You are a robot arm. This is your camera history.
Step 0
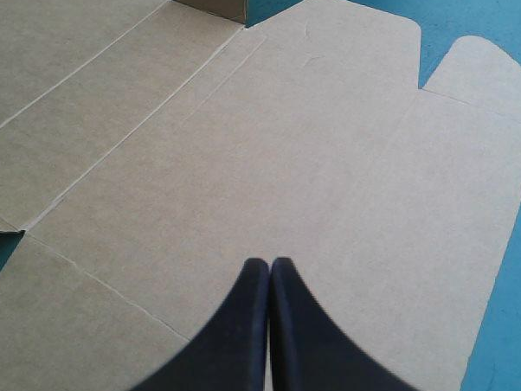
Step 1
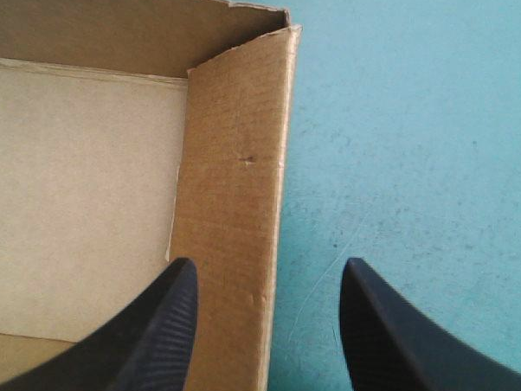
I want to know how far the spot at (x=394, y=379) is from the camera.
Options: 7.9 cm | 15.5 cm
7.9 cm
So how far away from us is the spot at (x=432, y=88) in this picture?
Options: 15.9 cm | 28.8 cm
28.8 cm
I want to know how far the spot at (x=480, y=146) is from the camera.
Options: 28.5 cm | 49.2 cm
28.5 cm
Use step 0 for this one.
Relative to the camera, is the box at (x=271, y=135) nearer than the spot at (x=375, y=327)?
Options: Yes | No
No
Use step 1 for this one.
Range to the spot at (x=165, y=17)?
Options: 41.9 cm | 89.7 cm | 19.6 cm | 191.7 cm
19.6 cm
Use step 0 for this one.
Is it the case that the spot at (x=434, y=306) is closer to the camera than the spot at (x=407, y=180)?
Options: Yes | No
Yes
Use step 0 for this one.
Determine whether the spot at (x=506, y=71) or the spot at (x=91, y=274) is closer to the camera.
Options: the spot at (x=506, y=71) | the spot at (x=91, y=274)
the spot at (x=91, y=274)
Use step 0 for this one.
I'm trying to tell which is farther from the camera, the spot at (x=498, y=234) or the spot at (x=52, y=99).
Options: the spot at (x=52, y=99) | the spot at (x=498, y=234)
the spot at (x=52, y=99)
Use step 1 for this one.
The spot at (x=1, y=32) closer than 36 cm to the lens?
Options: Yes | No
Yes
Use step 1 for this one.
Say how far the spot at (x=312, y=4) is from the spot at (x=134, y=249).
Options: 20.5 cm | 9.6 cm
20.5 cm
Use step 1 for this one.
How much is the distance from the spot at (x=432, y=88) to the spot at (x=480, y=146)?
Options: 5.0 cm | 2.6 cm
5.0 cm
